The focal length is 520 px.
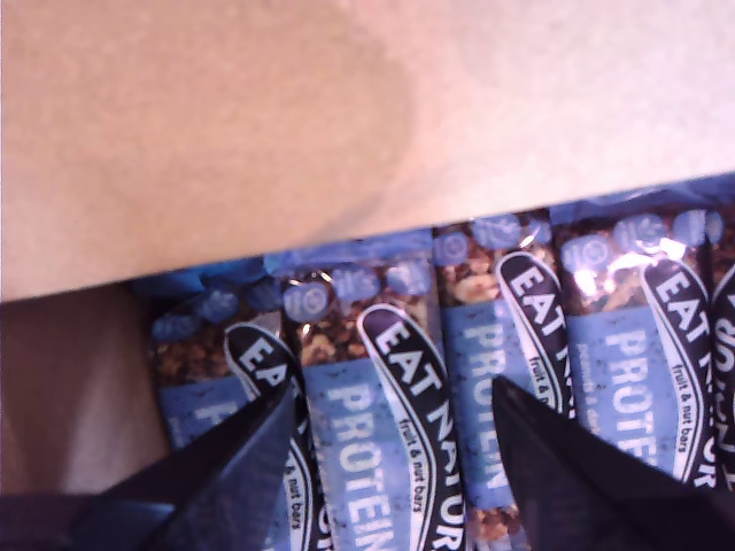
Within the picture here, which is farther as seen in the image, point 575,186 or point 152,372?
point 152,372

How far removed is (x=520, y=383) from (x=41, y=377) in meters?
0.122

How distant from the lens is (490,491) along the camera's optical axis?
0.163 m

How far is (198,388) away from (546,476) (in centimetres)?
9.0

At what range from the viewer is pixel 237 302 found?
13.9 centimetres

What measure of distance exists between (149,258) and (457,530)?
0.380 feet

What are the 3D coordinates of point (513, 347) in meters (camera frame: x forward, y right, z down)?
(0.153, 0.041, 0.019)

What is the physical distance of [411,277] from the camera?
0.449ft

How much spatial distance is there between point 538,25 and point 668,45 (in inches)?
0.65

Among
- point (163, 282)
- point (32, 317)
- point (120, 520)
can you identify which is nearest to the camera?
point (120, 520)

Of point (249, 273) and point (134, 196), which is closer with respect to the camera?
point (134, 196)

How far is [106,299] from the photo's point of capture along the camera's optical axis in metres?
0.127

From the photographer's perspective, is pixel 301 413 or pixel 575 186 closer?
pixel 575 186

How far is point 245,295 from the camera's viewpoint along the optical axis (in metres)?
0.139

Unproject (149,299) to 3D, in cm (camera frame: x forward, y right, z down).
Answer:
(13.9, -6.0, 0.5)

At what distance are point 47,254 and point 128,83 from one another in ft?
0.107

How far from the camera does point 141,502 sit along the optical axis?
0.221ft

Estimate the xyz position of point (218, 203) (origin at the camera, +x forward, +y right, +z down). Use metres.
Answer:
(0.075, -0.022, -0.011)

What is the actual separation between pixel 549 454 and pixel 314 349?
66 millimetres

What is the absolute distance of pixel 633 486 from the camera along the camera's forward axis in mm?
80

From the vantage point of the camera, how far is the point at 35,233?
3.04 inches

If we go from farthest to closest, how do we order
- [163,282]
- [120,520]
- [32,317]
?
[163,282], [32,317], [120,520]

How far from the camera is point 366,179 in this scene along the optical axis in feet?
0.240
